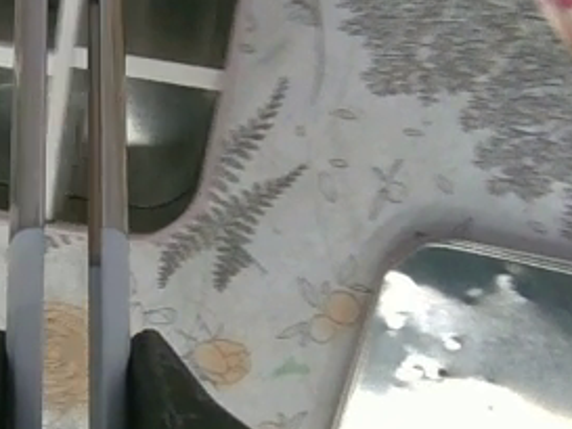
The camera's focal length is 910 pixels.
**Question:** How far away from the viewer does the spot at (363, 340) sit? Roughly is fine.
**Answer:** 31 centimetres.

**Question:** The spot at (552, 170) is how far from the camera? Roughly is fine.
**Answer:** 31 centimetres.

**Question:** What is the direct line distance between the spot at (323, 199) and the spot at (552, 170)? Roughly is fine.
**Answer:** 7 centimetres.

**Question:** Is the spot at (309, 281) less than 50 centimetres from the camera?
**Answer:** Yep.

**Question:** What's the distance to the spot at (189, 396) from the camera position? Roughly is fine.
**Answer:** 11 centimetres.

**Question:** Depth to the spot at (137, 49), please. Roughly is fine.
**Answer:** 28 centimetres.

